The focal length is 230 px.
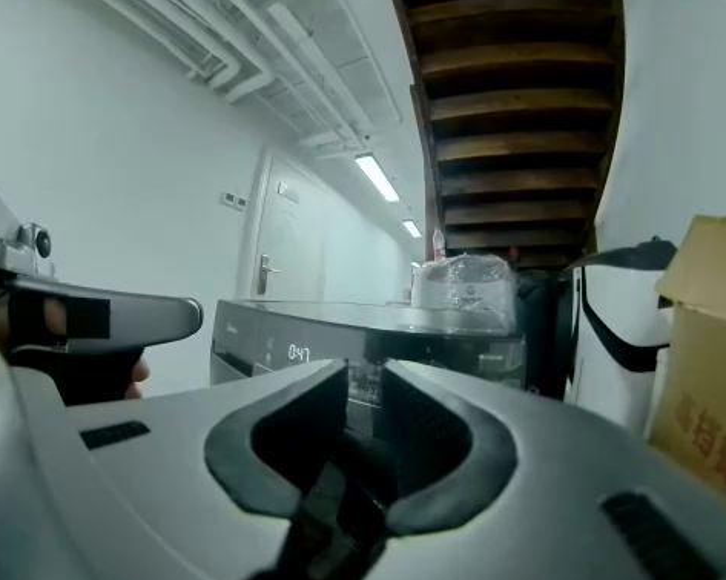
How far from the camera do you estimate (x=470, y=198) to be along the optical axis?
1.58 m

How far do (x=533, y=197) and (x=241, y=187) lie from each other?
221.0cm

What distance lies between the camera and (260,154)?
160.4cm

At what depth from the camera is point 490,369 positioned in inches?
8.83

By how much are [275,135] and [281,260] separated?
3.744 feet

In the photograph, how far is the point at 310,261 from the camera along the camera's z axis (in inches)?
93.06

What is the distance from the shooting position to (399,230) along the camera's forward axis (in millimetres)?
4812

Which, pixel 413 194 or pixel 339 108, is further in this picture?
pixel 413 194

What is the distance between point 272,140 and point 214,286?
133.9cm

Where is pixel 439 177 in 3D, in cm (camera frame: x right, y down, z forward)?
(53.0, -75.7, 141.0)

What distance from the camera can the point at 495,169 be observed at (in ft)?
4.40

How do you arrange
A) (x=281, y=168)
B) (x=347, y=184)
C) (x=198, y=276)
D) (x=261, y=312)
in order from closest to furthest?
(x=261, y=312)
(x=198, y=276)
(x=281, y=168)
(x=347, y=184)

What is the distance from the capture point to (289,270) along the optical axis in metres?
2.08

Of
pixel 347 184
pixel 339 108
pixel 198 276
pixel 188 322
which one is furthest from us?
pixel 347 184

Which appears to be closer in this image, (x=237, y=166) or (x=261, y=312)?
(x=261, y=312)

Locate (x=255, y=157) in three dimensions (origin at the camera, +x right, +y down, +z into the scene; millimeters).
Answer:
(-880, -1047, 1571)

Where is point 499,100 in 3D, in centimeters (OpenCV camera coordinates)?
(78.6, -103.5, 92.0)

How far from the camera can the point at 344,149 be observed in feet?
6.71

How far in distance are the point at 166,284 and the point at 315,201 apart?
166.9cm

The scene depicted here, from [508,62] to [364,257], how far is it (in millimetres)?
2981

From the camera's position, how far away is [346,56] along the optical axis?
1.15 meters

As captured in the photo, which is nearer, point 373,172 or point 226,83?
point 226,83

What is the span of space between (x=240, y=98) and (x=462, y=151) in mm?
1733
